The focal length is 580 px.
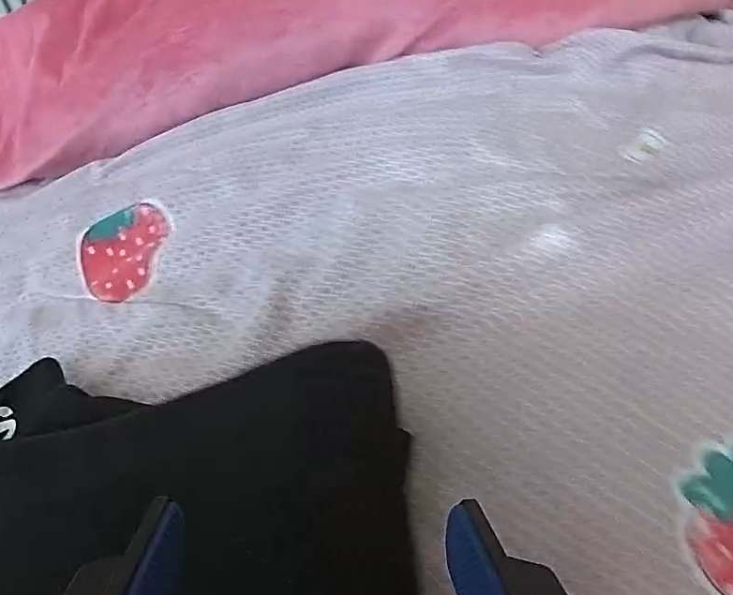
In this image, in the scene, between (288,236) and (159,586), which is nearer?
(159,586)

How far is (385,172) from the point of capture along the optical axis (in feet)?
0.899

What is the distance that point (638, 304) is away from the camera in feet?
0.624

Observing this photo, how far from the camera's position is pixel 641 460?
14.9 cm

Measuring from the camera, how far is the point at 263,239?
0.263 m

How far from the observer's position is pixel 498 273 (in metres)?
0.214

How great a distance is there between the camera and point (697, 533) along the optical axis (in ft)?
0.420

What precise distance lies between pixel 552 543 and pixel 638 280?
108 mm

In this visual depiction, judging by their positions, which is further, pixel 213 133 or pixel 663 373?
pixel 213 133

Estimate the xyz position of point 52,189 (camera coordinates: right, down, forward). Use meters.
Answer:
(-0.224, -0.084, 0.367)

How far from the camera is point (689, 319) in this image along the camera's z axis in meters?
0.181

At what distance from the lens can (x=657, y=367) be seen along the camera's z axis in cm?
17.0

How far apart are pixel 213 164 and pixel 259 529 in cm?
23.3

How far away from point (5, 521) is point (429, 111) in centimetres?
28.3

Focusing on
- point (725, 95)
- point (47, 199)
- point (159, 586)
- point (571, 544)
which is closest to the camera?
point (159, 586)

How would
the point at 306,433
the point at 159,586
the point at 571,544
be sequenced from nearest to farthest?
the point at 159,586 → the point at 571,544 → the point at 306,433

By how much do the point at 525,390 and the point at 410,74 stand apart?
23.7 cm

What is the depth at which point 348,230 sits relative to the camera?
9.88 inches

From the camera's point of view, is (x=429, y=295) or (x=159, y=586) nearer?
(x=159, y=586)

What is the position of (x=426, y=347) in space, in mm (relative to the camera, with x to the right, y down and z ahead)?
(21, 17, 198)

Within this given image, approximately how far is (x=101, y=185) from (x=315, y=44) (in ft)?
0.542

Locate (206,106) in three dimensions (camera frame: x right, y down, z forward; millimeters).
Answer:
(-104, -130, 360)

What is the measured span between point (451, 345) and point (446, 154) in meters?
0.119
